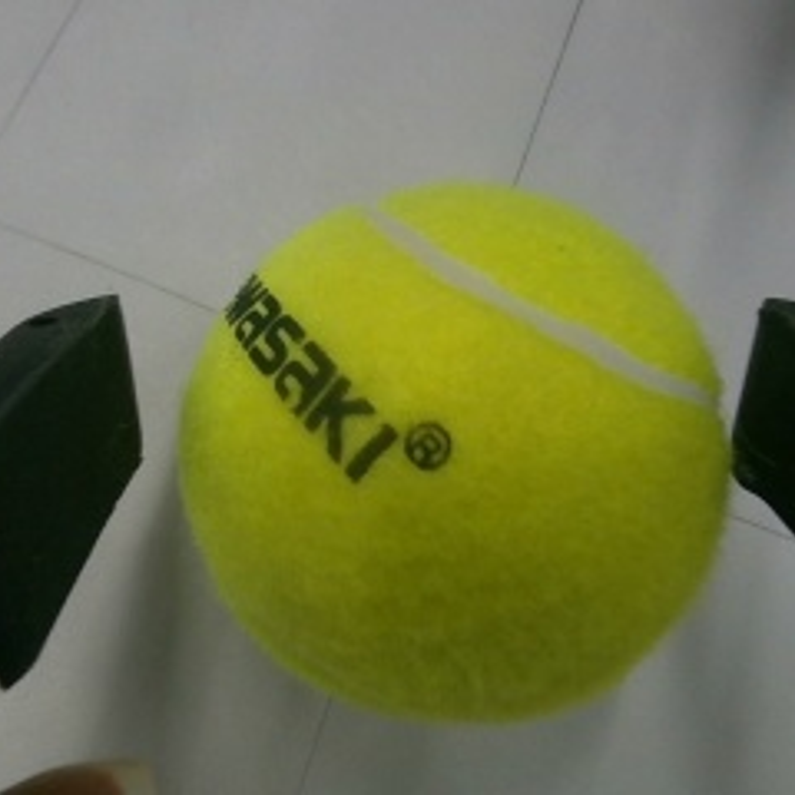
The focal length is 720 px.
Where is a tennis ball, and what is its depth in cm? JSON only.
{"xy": [455, 442], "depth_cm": 6.3}
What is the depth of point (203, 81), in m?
0.14
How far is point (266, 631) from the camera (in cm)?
7.5
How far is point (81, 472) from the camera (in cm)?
8.2
